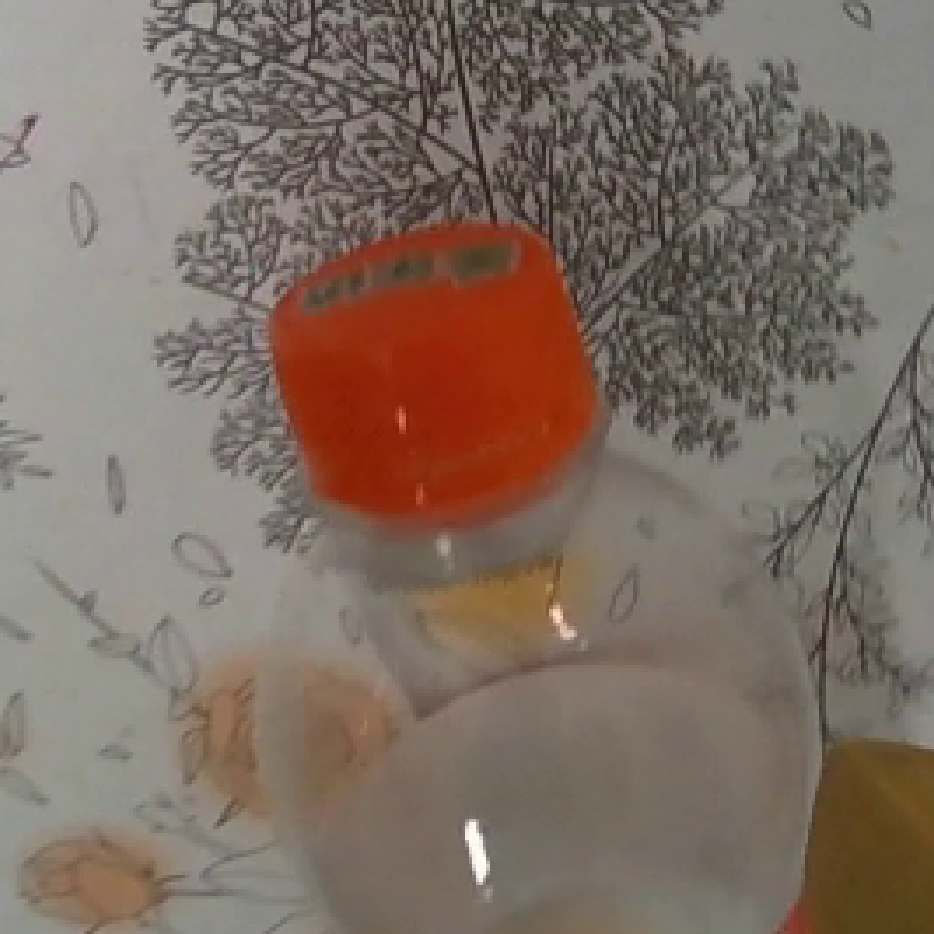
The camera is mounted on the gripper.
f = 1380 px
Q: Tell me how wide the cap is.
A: Approx. 2.9 cm.
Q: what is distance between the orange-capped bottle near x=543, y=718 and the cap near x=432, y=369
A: Approx. 4.6 cm.
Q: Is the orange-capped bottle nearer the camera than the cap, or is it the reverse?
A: The cap.
